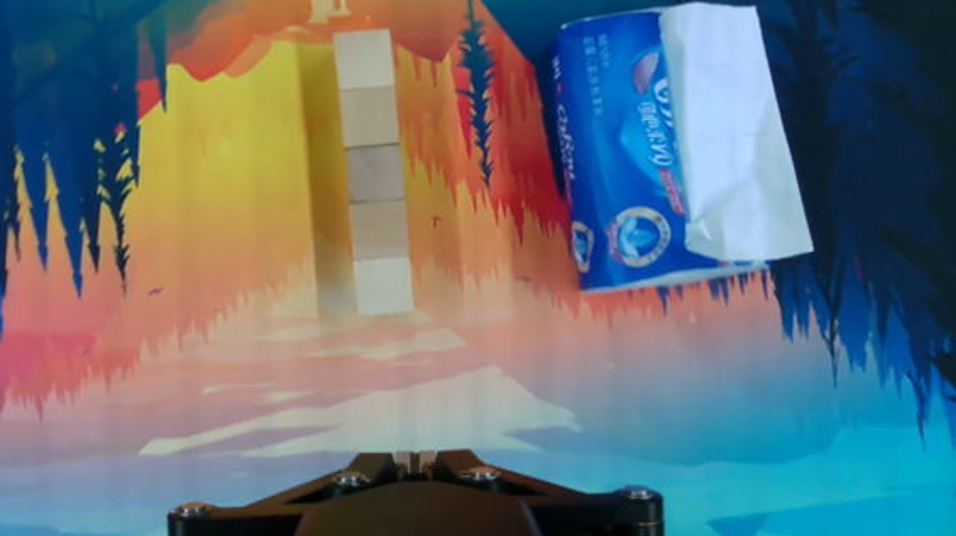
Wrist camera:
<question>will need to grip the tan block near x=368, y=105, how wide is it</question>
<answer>Around 2.9 cm across.</answer>
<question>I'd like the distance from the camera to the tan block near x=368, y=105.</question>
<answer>The tan block near x=368, y=105 sits about 39.8 cm away.</answer>
